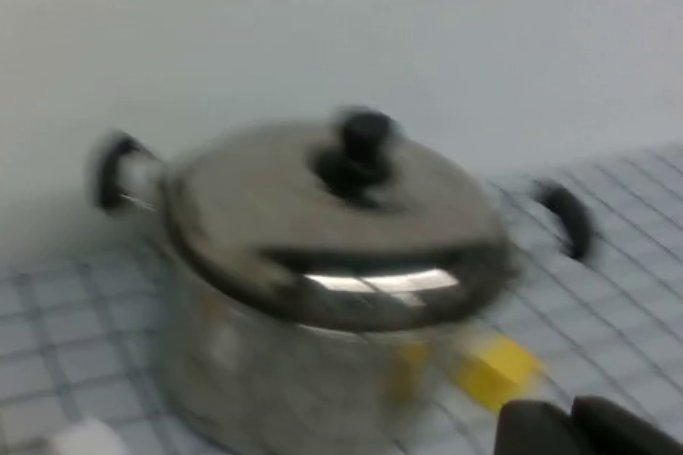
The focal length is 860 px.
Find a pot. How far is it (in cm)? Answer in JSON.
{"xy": [337, 254], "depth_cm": 45.2}
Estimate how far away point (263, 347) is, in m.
0.486
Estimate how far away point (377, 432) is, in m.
0.531
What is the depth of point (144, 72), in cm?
64.5
